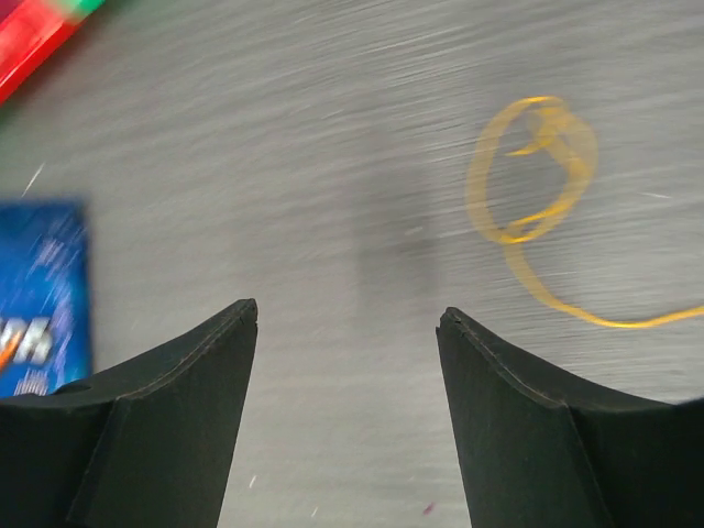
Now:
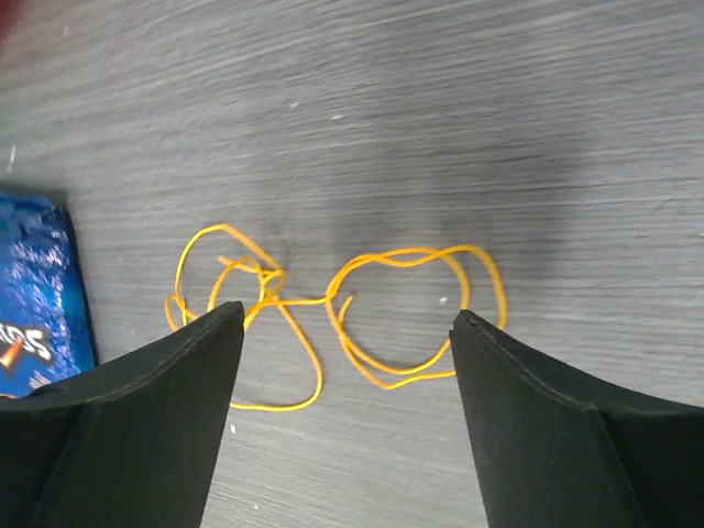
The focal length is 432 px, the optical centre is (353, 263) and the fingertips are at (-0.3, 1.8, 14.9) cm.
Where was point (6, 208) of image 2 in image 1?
[25, 216]
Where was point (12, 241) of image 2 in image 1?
[25, 245]
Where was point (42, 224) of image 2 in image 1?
[58, 228]
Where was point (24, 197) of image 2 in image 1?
[44, 205]
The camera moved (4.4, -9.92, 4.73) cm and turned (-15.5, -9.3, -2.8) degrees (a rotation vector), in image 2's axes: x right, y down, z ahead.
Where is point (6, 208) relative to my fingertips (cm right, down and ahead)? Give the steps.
In image 1: (25, 216)
Lens distortion: small
Corrected for the turn = (25, 216) rotated by (15.5, 9.3, 2.8) degrees = (112, 88)
Shift in y = 88 - 208 = -120 px
Pixels from centre = 88 - 263 = -175 px
Depth = (focal length · move down - pixels from centre · move ahead) / shift = (432 · (-9.92) - (-175) · 4.73) / (-120) = (-4285.44 - (-827.75)) / (-120) = -3457.69 / (-120) = 28.8 cm
Right of the camera ≈ -23.5 cm
Down from the camera ≈ -3.7 cm
Offset = (right, down, depth) - fingertips = (-23.5, -3.7, 28.8) - (-0.3, 1.8, 14.9) = (-23.2, -5.5, 13.9) cm
Between the fingers? no
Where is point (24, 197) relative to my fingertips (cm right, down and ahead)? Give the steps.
In image 1: (44, 205)
Lens distortion: small
Corrected for the turn = (44, 205) rotated by (15.5, 9.3, 2.8) degrees = (127, 77)
Shift in y = 77 - 197 = -120 px
Pixels from centre = 77 - 263 = -186 px
Depth = (focal length · move down - pixels from centre · move ahead) / shift = (432 · (-9.92) - (-186) · 4.73) / (-120) = (-4285.44 - (-879.78)) / (-120) = -3405.66 / (-120) = 28.4 cm
Right of the camera ≈ -21.9 cm
Down from the camera ≈ -4.4 cm
Offset = (right, down, depth) - fingertips = (-21.9, -4.4, 28.4) - (-0.3, 1.8, 14.9) = (-21.6, -6.2, 13.5) cm
Between the fingers? no
